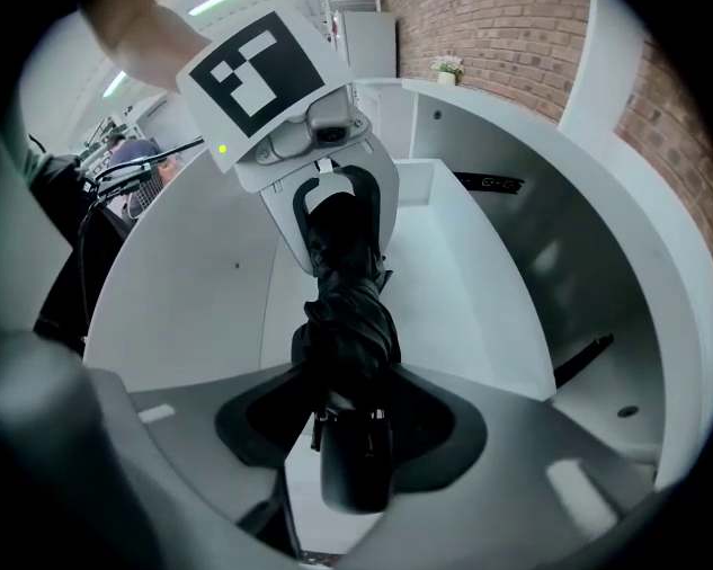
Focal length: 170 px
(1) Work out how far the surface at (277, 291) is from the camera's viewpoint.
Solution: 0.233 meters.
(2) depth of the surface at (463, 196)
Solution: 0.193 meters.
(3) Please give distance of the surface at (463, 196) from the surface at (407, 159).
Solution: 0.124 meters.
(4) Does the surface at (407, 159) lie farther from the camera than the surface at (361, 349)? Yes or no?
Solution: Yes.
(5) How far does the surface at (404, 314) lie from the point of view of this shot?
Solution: 0.211 meters.
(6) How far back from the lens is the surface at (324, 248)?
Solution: 0.134 meters.
